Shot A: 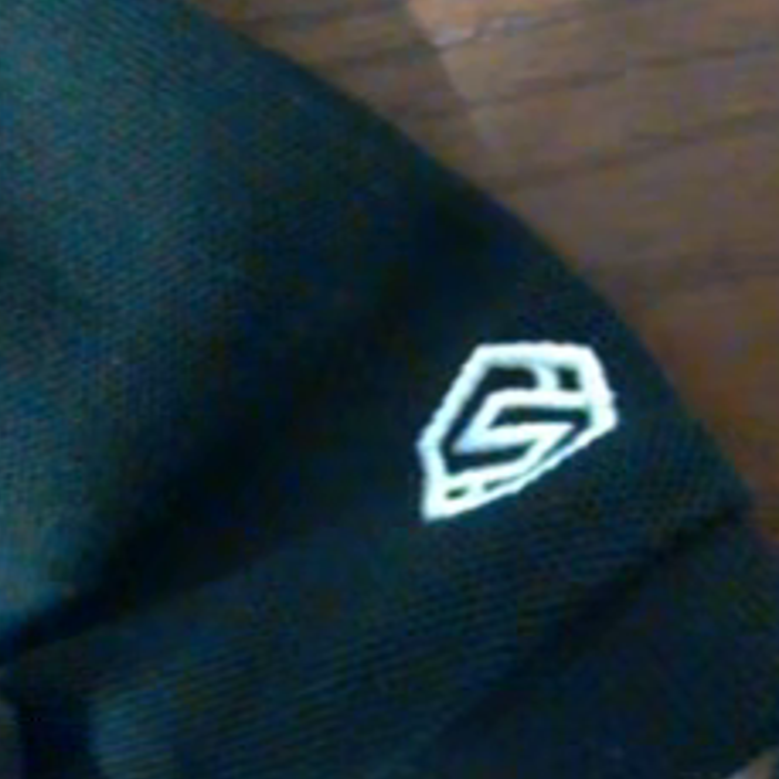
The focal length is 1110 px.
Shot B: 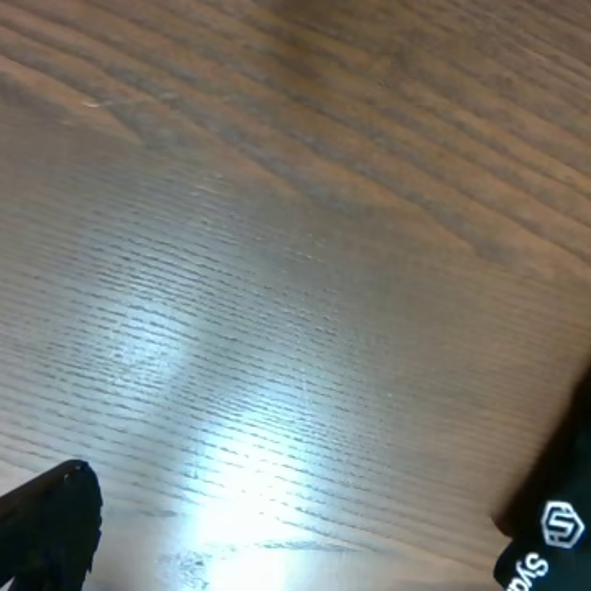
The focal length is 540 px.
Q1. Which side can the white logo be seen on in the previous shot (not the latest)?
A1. Right.

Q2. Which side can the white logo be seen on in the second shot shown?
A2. Right.

